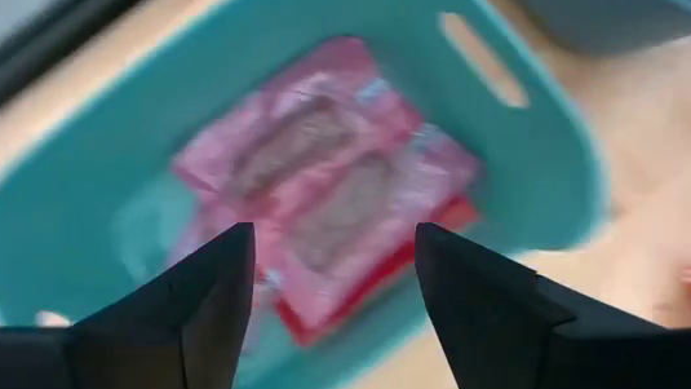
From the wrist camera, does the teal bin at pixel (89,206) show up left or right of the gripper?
left

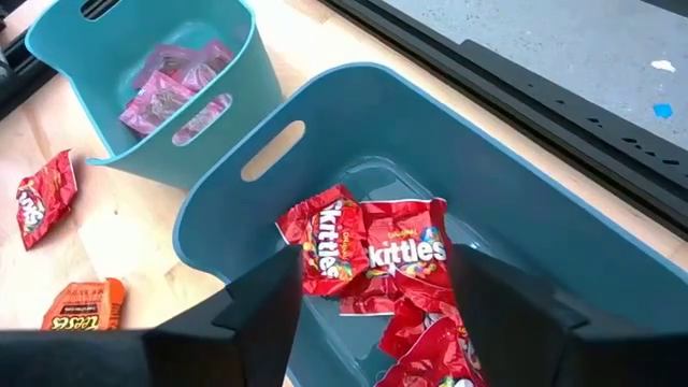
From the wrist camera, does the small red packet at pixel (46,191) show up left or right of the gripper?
left

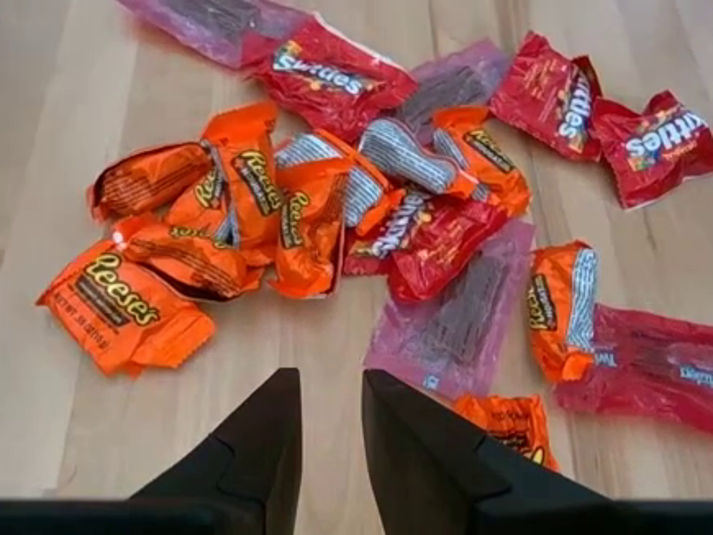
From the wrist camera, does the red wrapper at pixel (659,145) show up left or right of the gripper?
right

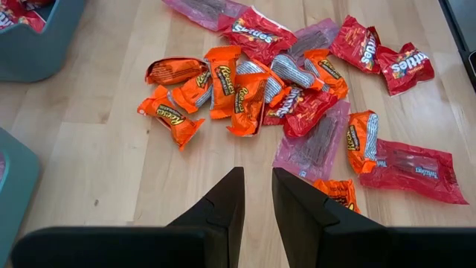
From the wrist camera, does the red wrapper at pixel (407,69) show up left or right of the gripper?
right

